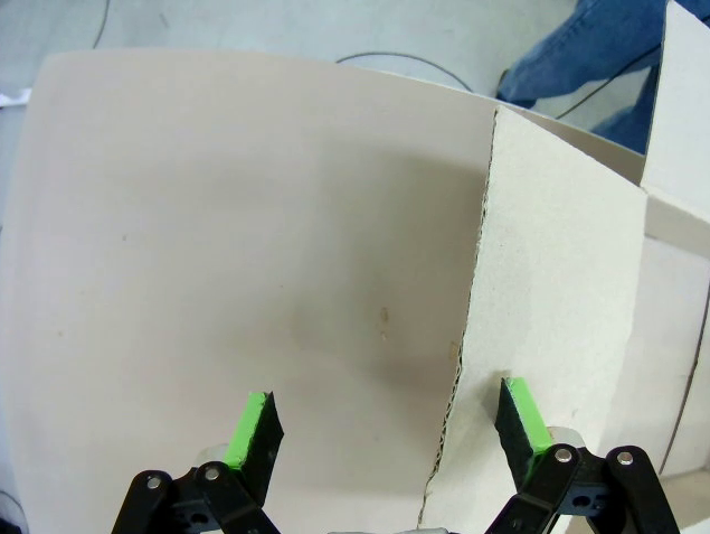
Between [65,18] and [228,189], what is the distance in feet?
4.995

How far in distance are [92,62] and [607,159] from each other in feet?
1.442

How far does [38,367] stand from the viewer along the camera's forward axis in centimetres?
24.9

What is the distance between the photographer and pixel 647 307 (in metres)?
0.300

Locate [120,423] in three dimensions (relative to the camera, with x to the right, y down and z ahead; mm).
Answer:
(-180, 119, 258)

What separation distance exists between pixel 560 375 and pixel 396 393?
0.457 ft

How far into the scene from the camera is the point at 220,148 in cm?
26.1

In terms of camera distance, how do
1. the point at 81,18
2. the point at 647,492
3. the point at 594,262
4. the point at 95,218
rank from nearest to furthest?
the point at 647,492 → the point at 594,262 → the point at 95,218 → the point at 81,18

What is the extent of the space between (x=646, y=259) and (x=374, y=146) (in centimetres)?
26.2

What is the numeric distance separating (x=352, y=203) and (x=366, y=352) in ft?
0.335

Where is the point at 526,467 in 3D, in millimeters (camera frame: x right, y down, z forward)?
(51, 59, 103)

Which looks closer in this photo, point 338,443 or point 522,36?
point 338,443

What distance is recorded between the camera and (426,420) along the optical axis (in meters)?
0.282

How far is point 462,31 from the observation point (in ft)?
3.730

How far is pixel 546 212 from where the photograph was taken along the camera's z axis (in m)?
0.152

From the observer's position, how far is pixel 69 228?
0.821 ft

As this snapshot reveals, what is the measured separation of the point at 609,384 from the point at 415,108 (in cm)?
22.0

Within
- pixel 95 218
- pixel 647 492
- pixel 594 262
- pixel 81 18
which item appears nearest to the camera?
pixel 647 492

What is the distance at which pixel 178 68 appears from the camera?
25.5 centimetres

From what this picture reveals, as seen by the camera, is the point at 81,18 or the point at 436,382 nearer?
the point at 436,382

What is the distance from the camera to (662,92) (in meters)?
0.172

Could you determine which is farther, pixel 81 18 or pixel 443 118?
pixel 81 18

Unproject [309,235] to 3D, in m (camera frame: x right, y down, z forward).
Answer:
(-0.031, -0.021, 0.269)
